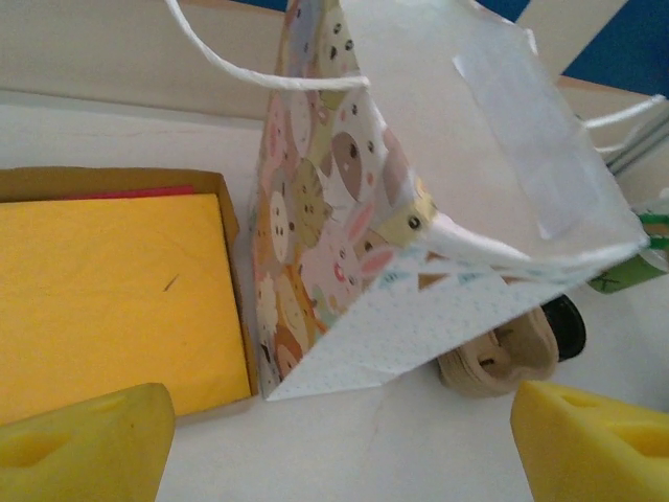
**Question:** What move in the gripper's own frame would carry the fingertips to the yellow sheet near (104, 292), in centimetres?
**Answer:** left by 19, down by 10, forward by 21

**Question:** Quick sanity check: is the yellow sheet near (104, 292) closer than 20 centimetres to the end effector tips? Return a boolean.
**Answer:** False

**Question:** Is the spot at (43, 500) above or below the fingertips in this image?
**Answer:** Below

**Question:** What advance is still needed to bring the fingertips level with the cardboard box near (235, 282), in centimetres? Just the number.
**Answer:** 25

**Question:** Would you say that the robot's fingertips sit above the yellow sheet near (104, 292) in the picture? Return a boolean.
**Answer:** False

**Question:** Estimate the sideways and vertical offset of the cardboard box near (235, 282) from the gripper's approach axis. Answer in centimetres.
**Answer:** left by 9, down by 12

